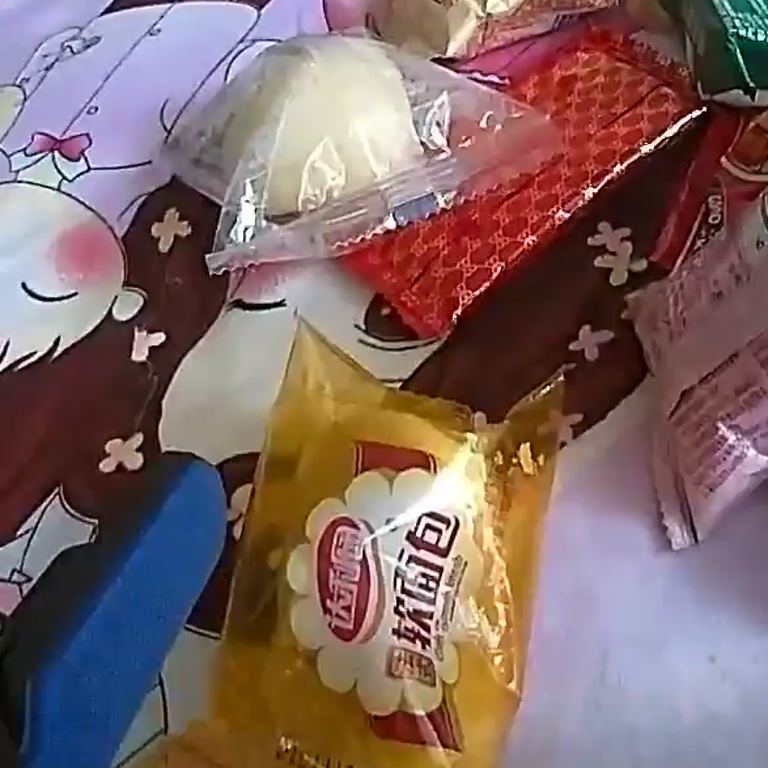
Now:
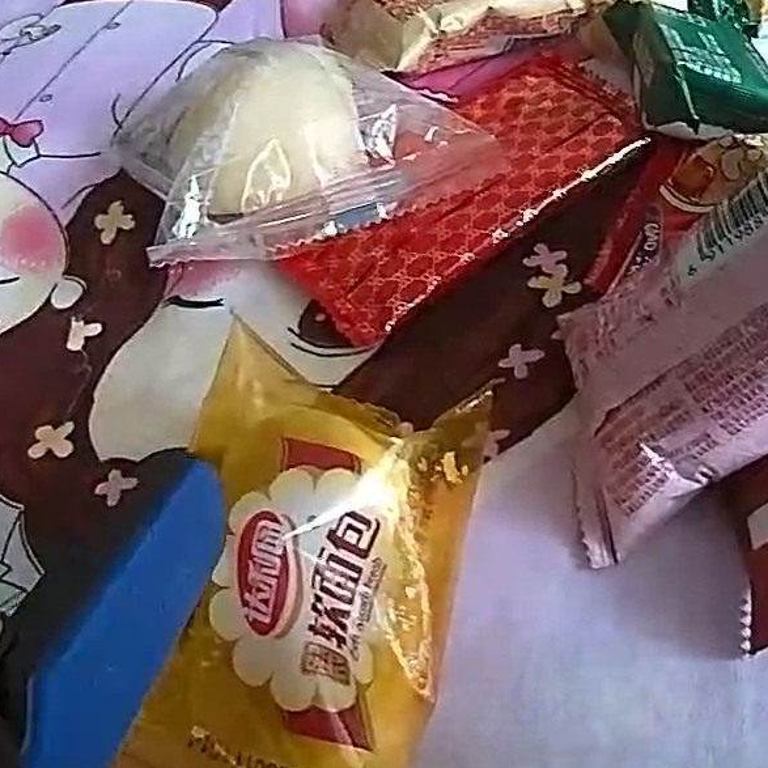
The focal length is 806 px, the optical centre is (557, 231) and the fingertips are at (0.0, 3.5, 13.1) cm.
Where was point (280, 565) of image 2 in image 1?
[360, 571]
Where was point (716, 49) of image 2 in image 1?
[766, 13]
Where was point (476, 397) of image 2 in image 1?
[548, 384]
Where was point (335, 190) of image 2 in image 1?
[392, 183]
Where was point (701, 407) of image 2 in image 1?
out of view
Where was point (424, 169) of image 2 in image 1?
[481, 155]
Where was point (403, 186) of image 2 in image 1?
[461, 174]
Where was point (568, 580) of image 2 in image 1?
[649, 563]
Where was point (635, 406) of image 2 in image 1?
[709, 385]
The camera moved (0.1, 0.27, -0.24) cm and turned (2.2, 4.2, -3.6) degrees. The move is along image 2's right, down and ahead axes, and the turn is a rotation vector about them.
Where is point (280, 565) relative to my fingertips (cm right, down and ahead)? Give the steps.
In image 1: (360, 571)
Lens distortion: too large to triangulate
Depth ~ 11.3 cm
Right of the camera ~ -4.3 cm
Down from the camera ~ 5.2 cm
From the fingertips = (right, down, depth) - fingertips = (-4.3, 5.2, 11.3) - (0.0, 3.5, 13.1) = (-4.3, 1.7, -1.8) cm
Between the fingers? maybe
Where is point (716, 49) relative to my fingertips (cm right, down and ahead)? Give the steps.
In image 1: (766, 13)
Lens distortion: too large to triangulate
Depth ~ 24.9 cm
Right of the camera ~ 5.1 cm
Down from the camera ~ -5.8 cm
From the fingertips = (right, down, depth) - fingertips = (5.1, -5.8, 24.9) - (0.0, 3.5, 13.1) = (5.1, -9.3, 11.8) cm
Between the fingers? no
